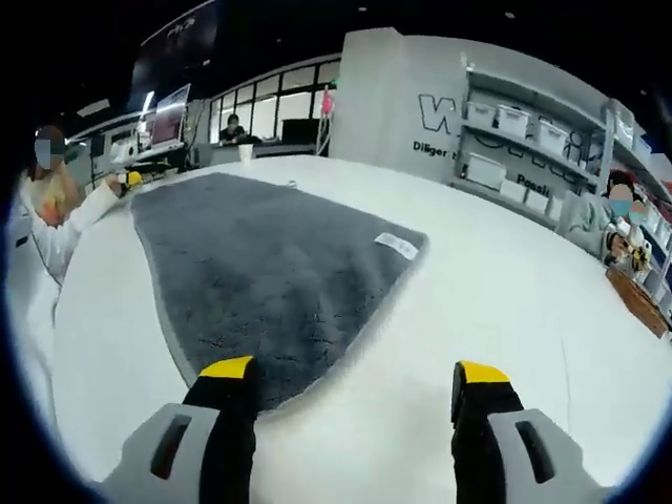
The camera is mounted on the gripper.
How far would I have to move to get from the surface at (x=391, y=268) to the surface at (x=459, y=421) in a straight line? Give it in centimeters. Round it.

About 18 cm apart.

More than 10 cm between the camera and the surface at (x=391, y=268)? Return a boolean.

true

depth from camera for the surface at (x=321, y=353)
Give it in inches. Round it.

Approximately 5 in.

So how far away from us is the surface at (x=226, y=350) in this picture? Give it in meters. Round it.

I'd say 0.12 m.

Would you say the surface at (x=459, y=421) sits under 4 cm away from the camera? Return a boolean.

false

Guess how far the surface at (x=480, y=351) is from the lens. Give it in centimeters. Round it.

The surface at (x=480, y=351) sits about 15 cm away.

